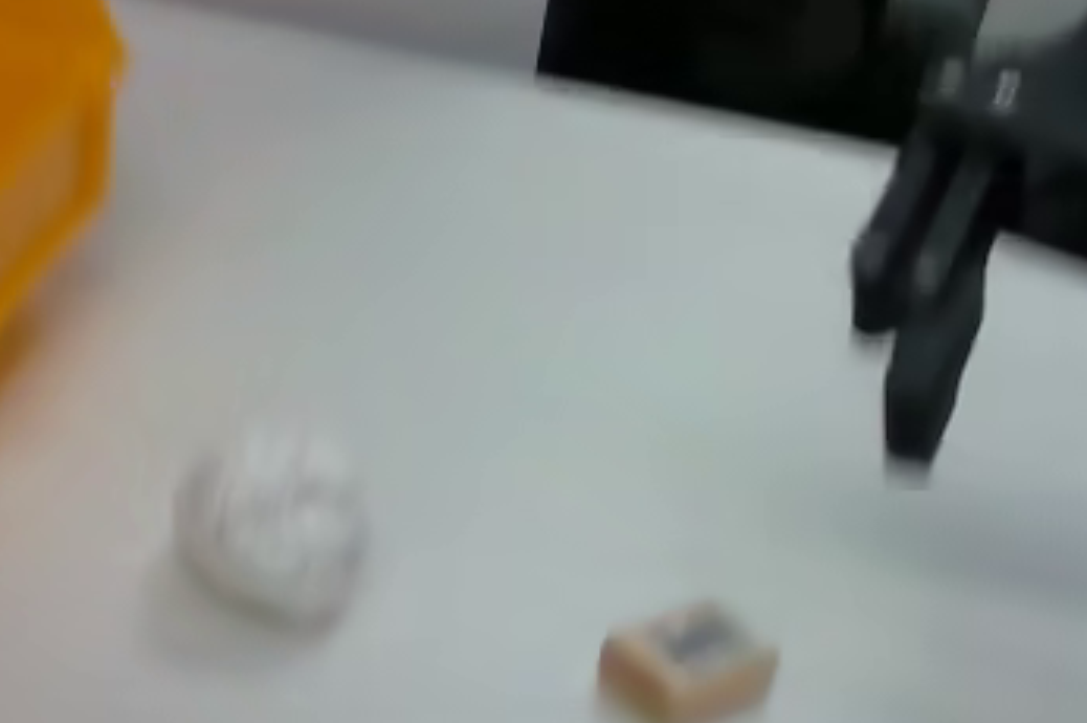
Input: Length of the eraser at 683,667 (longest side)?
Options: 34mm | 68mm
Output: 34mm
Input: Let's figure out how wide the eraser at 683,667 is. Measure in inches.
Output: 0.9in
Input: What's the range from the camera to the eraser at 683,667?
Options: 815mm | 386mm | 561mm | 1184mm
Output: 386mm
